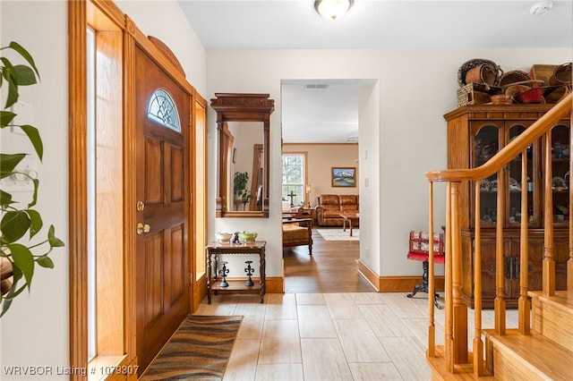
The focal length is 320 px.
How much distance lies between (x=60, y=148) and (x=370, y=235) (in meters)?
3.30

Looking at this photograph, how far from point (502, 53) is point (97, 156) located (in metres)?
4.03

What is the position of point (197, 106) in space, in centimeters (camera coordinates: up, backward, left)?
(85, -324, 90)

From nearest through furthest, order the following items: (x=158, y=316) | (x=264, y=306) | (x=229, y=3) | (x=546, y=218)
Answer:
1. (x=546, y=218)
2. (x=158, y=316)
3. (x=229, y=3)
4. (x=264, y=306)

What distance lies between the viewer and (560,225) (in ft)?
9.86

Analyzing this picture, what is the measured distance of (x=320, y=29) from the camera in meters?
3.03

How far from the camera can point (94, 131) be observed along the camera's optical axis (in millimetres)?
1714

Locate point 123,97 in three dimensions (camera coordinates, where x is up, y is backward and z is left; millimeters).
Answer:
(507, -1729, 885)

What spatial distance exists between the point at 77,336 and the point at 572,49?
5.02 metres

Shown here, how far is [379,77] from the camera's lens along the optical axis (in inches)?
138

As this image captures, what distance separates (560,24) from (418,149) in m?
1.66

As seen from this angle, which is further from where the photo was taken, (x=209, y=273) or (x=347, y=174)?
(x=347, y=174)

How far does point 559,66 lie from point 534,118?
81cm

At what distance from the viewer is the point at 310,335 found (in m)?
2.46

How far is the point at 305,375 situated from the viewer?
1.95m

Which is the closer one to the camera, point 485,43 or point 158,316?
point 158,316

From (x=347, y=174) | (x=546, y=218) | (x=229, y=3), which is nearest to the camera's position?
(x=546, y=218)

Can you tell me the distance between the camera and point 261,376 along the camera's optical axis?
1938mm

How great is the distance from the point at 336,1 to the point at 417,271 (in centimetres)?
277

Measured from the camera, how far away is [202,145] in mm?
3336

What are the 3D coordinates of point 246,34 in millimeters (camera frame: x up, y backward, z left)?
(1528, -3123, 390)

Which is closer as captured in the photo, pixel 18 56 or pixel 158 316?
pixel 18 56

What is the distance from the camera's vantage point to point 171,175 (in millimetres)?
2439
